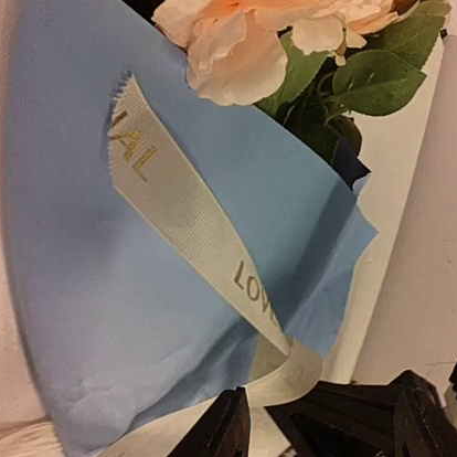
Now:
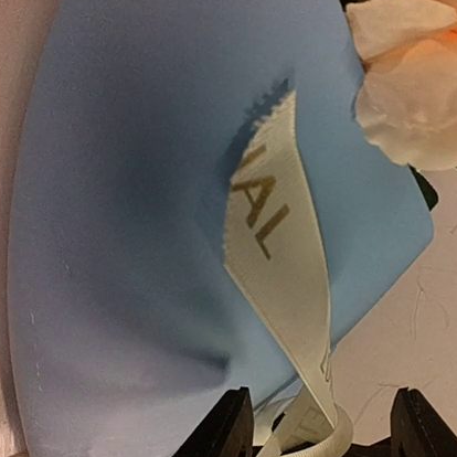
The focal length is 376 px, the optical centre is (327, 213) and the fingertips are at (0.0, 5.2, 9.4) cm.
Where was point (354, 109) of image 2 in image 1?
[187, 80]
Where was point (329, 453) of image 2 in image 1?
[293, 384]
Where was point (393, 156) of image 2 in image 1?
[219, 101]
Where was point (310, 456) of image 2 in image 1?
[269, 385]
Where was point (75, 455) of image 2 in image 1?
[75, 390]
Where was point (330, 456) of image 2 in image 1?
[297, 388]
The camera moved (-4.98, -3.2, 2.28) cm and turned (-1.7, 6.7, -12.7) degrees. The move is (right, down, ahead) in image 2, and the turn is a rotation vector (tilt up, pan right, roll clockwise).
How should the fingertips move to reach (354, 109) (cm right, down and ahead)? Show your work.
In image 1: (187, 80)
Lens distortion: large, but it mostly cancels out here
Corrected for the turn = (187, 80) rotated by (1.7, -6.7, 12.7) degrees = (169, 26)
Shift in x = 169 - 354 = -185 px
Pixels from centre = 169 - 327 = -158 px
Depth = (focal length · move right - pixels from centre · move ahead) / shift = (376 · (-4.98) - (-158) · 2.28) / (-185) = (-1872.48 - (-360.24)) / (-185) = -1512.24 / (-185) = 8.2 cm
Right of the camera = (x - centre x) · depth / focal length = (354 - 327) · 8.2 / 376 = 0.6 cm
Down from the camera = (y - centre y) · depth / focal length = (109 - 213) · 8.2 / 376 = -2.3 cm
Offset = (right, down, depth) - fingertips = (0.6, -2.3, 8.2) - (0.0, 5.2, 9.4) = (0.6, -7.5, -1.2) cm
Between the fingers? no
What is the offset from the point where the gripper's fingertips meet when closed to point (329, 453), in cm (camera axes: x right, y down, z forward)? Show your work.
In image 1: (293, 384)
Lens distortion: large, but it mostly cancels out here
Corrected for the turn = (293, 384) rotated by (1.7, -6.7, 12.7) degrees = (213, 358)
Shift in x = 213 - 329 = -116 px
Pixels from centre = 213 - 327 = -114 px
Depth = (focal length · move right - pixels from centre · move ahead) / shift = (376 · (-4.98) - (-114) · 2.28) / (-116) = (-1872.48 - (-259.92)) / (-116) = -1612.56 / (-116) = 13.9 cm
Right of the camera ≈ 0.1 cm
Down from the camera ≈ 10.2 cm
Offset = (right, down, depth) - fingertips = (0.1, 10.2, 13.9) - (0.0, 5.2, 9.4) = (0.1, 5.0, 4.5) cm
Between the fingers? no
